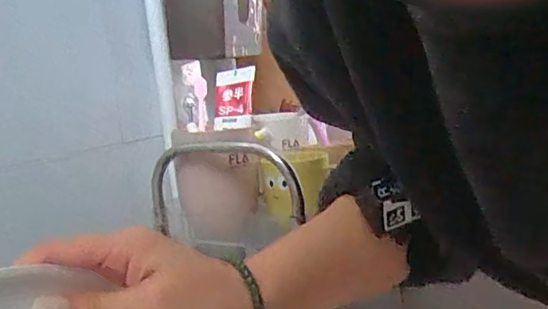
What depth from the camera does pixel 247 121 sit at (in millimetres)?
578

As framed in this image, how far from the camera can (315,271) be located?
0.336 m

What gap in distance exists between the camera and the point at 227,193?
513mm

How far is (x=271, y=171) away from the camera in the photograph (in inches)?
21.44

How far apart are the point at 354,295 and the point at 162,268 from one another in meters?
0.133

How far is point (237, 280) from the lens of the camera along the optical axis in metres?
0.309

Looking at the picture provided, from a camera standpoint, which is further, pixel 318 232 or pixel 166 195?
pixel 166 195

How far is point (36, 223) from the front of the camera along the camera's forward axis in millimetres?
482

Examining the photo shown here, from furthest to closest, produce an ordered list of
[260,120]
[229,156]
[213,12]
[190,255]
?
1. [213,12]
2. [260,120]
3. [229,156]
4. [190,255]

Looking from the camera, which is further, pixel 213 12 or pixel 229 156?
pixel 213 12

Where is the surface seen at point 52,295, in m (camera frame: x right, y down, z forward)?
(-0.112, 0.071, 0.265)

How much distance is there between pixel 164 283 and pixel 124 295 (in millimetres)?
22

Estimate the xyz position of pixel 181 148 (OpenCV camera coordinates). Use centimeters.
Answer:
(-9.0, -0.6, 50.8)

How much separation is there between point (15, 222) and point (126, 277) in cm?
22.4

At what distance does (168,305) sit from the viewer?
0.281 meters

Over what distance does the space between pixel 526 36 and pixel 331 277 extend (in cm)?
19.1

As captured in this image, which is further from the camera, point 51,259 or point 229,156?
point 229,156

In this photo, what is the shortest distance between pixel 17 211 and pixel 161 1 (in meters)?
0.299

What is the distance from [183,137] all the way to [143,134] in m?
0.125

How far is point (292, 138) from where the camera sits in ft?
2.082

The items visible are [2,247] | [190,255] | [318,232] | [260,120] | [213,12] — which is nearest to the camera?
[190,255]

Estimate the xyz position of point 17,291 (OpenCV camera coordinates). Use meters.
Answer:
(-0.123, 0.065, 0.251)

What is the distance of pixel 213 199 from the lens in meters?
0.506
